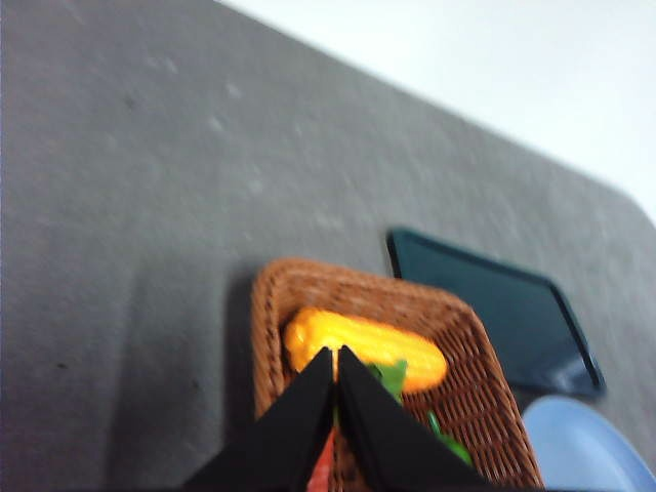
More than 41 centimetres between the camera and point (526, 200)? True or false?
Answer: True.
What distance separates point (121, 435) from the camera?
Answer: Roughly 25.6 centimetres.
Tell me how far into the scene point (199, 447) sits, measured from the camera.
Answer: Roughly 27.3 centimetres.
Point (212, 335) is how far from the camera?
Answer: Roughly 32.1 centimetres.
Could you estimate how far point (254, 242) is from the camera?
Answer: Roughly 39.4 centimetres.
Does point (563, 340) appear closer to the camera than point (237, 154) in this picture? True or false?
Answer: False.
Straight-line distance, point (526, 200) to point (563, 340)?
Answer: Roughly 28.7 centimetres.
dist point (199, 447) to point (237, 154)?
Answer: Roughly 27.4 centimetres.
